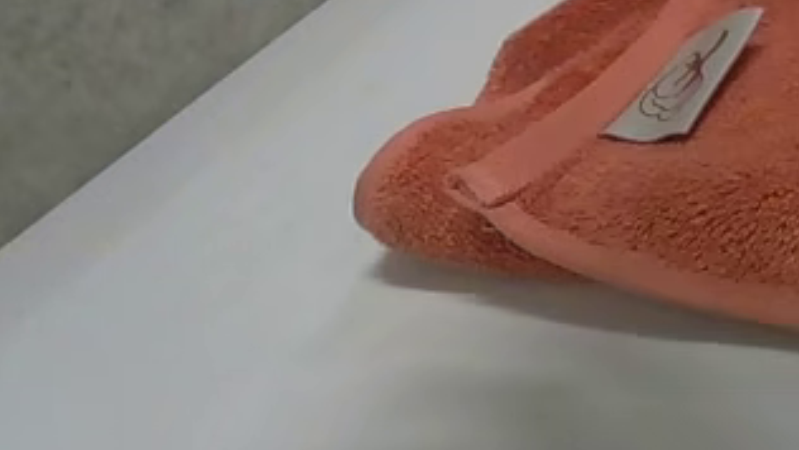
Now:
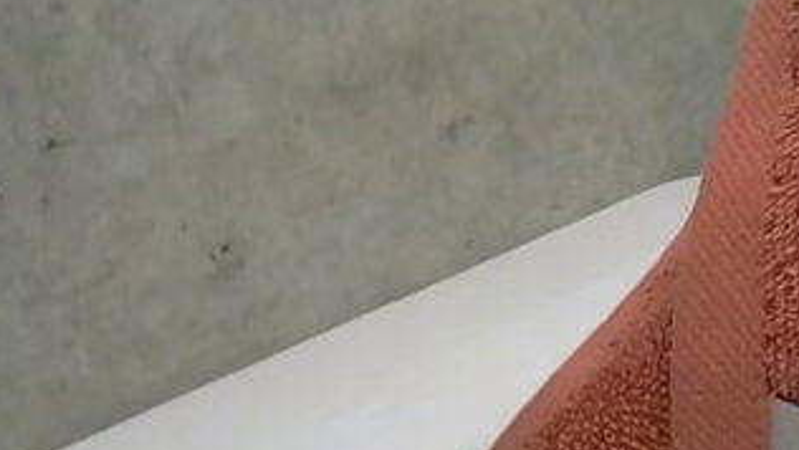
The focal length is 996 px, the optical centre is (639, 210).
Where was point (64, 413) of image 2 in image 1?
[87, 144]
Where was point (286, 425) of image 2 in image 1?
[289, 91]
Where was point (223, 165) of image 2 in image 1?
out of view
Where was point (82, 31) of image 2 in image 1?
out of view
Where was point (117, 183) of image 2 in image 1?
out of view
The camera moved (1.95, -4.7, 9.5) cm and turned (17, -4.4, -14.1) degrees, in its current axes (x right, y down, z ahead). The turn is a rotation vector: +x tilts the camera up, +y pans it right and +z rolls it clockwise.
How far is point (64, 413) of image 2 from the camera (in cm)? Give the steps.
In image 1: (87, 144)
Lens distortion: small
Without the rotation = (87, 144) rotated by (-17, 4.4, 14.1) degrees = (176, 316)
Parallax in x = 176 - 64 = 112 px
Pixels from centre = 176 - 639 = -463 px
Depth = (focal length * move right - pixels from centre * move ahead) / parallax = (996 * 1.95 - (-463) * 9.5) / 112 = (1942.2 - (-4398.5)) / 112 = 6340.7 / 112 = 56.6 cm
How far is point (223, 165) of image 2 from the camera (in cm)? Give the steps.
In image 1: out of view, so can't triangulate
Estimated depth: about 63.9 cm
